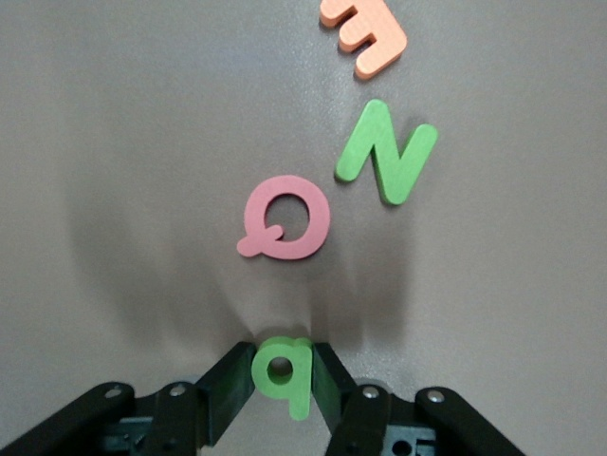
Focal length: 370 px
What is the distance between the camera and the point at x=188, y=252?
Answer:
The point at x=188, y=252 sits 14.9 centimeters from the camera.
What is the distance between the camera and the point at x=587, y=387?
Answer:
The point at x=587, y=387 sits 15.4 centimeters from the camera.
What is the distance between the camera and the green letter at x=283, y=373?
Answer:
The green letter at x=283, y=373 sits 15.4 centimeters from the camera.
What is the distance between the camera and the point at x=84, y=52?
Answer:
The point at x=84, y=52 sits 14.0 centimeters from the camera.
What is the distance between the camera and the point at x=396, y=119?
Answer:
The point at x=396, y=119 sits 14.2 centimeters from the camera.
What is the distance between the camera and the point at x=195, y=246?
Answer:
The point at x=195, y=246 sits 14.9 centimeters from the camera.
